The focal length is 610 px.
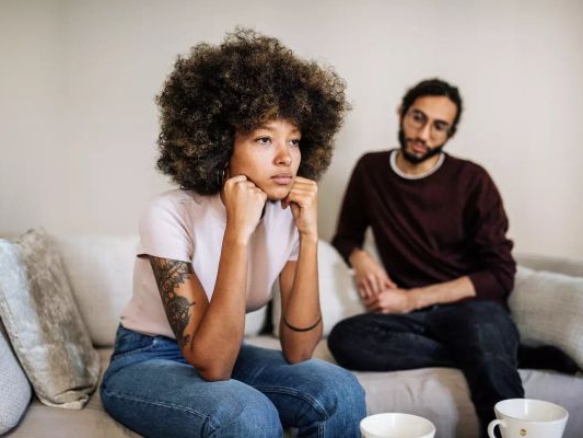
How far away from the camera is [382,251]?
219 centimetres

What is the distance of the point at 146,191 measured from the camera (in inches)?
95.2

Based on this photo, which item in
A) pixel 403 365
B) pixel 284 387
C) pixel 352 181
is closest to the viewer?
pixel 284 387

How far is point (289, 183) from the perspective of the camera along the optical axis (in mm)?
1303

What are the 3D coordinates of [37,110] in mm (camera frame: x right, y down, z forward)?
(-954, -409, 2309)

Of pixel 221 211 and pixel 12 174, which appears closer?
pixel 221 211

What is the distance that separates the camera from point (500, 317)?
1829 millimetres

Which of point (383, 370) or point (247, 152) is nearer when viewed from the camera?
point (247, 152)

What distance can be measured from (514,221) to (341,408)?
167 centimetres

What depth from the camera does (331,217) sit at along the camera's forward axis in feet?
8.44

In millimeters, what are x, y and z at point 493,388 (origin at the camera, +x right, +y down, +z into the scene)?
(507, 424, 1532)

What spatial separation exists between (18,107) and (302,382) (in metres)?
1.67

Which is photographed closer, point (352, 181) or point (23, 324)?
point (23, 324)

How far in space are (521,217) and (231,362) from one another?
5.89ft

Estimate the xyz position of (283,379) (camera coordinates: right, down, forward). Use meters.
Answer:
(-0.02, 0.33, 1.25)

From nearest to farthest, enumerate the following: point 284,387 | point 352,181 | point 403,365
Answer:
point 284,387, point 403,365, point 352,181

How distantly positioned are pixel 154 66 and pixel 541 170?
164cm

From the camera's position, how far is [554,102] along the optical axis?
8.33ft

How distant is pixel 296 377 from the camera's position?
1239mm

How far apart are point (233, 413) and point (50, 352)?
23.7 inches

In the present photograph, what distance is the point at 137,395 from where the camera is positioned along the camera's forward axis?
119cm

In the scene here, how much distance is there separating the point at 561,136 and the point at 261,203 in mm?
1796
